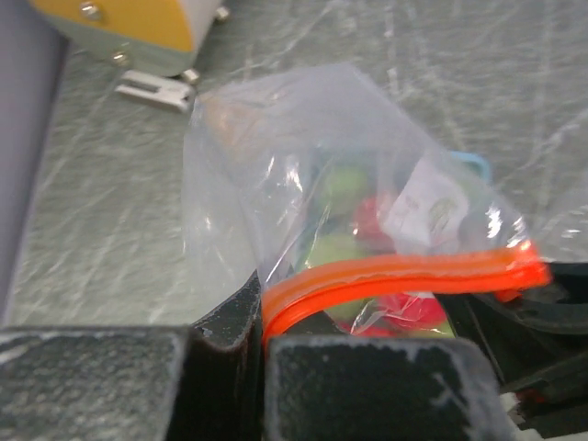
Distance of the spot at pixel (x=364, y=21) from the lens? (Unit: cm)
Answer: 57.2 cm
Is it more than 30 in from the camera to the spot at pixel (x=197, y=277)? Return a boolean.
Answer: False
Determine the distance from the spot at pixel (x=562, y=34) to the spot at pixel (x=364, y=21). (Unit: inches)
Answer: 12.3 in
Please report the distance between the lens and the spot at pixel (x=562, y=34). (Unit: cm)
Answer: 56.3 cm
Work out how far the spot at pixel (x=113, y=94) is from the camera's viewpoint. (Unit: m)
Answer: 0.537 m
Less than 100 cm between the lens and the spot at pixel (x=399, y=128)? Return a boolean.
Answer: True
